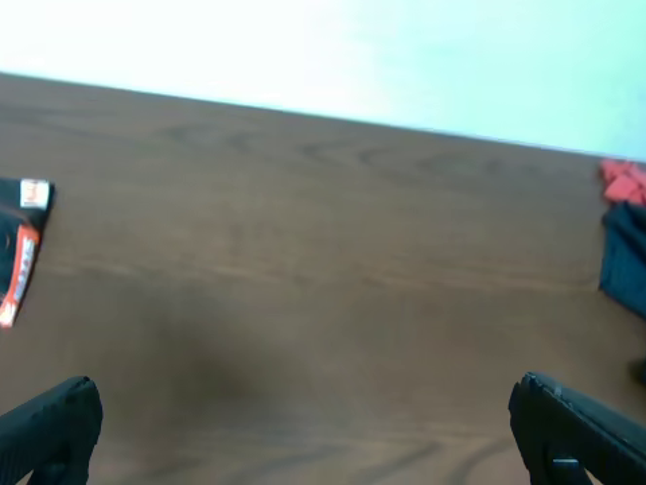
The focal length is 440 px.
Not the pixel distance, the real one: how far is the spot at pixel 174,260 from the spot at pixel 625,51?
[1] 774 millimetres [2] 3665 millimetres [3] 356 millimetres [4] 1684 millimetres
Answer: [1]
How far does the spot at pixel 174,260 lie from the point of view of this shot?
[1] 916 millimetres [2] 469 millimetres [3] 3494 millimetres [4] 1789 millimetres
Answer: [2]
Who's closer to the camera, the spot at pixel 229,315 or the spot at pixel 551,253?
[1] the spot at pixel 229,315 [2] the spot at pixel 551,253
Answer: [1]
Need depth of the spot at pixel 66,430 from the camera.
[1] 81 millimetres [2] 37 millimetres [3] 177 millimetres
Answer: [1]
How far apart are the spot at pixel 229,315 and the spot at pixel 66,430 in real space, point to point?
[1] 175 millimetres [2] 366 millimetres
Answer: [2]
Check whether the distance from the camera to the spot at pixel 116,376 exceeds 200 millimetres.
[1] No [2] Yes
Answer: [2]
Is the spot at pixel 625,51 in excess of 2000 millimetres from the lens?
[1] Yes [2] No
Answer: [2]
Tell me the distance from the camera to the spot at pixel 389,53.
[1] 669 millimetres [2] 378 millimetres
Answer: [1]
